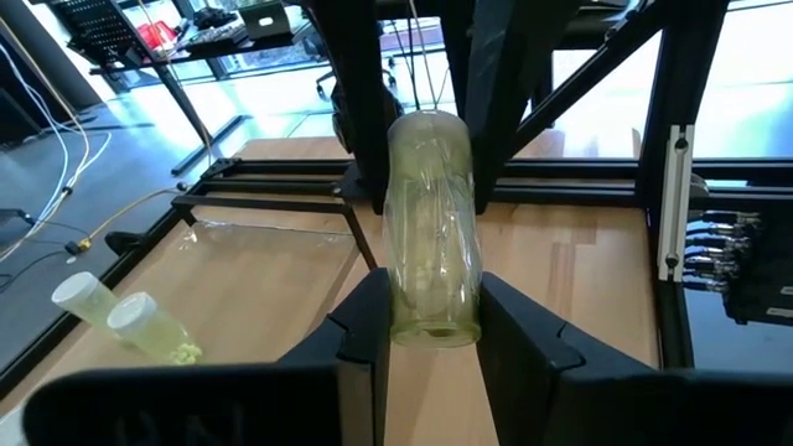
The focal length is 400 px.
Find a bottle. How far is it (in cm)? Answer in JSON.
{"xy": [430, 214], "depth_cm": 10.5}
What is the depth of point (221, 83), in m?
4.135
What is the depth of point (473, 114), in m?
0.128
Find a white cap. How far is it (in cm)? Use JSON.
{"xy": [133, 311], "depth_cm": 23.7}
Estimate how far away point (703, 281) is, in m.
0.515
